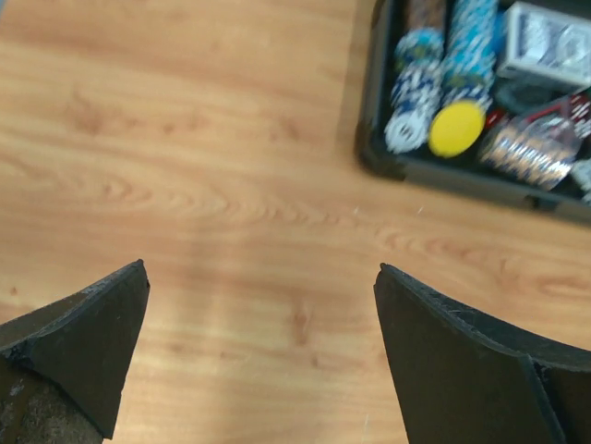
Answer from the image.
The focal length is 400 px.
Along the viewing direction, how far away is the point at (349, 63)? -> 42.0 cm
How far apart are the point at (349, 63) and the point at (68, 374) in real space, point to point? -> 40.4 cm
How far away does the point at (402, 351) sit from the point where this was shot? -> 12.5 cm
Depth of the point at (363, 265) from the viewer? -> 36.4 cm
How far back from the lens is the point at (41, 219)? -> 31.4 cm
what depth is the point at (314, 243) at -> 36.0 cm
